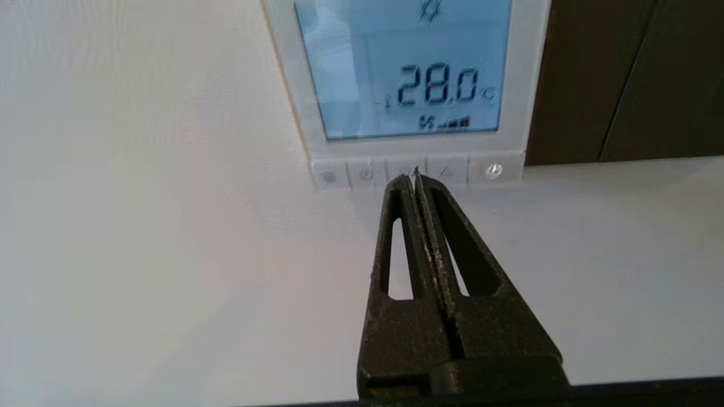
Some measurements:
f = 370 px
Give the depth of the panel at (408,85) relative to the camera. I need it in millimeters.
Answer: 121 mm.
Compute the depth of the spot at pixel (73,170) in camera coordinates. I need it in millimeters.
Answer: 180 mm.
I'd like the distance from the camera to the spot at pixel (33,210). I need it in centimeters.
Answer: 19.8 cm.
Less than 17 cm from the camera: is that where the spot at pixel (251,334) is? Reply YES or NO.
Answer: NO.
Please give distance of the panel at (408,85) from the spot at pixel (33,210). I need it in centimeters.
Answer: 21.5 cm.
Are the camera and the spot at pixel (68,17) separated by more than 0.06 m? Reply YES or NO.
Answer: YES.
